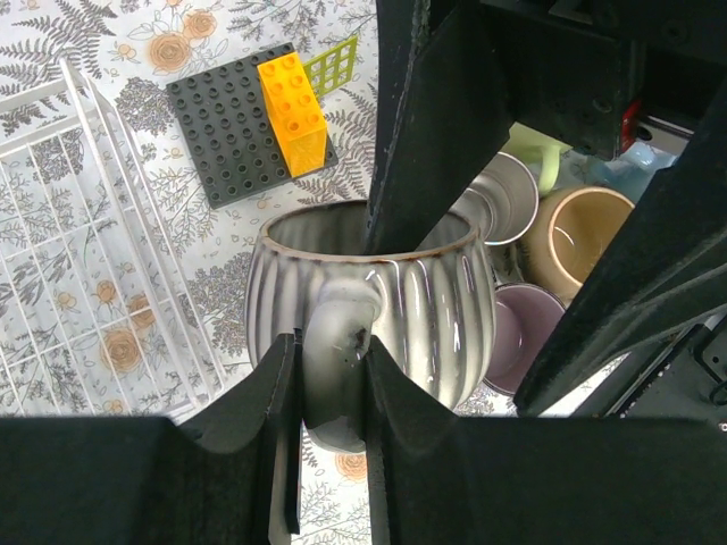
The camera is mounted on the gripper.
Give the depth of point (267,336) relative to the camera. -> 0.167 meters
For this image, determine the depth of point (460,360). -> 0.165 meters
Quick one: point (36,411) or point (632,241), which is farther out from the camera? -> point (36,411)
depth check: point (626,333) beyond point (15,70)? (yes/no) -> no
What's the depth of point (542,44) in this frame? -> 0.135 meters
How far do you reckon point (460,360) is from point (36,411)? -> 0.427 meters
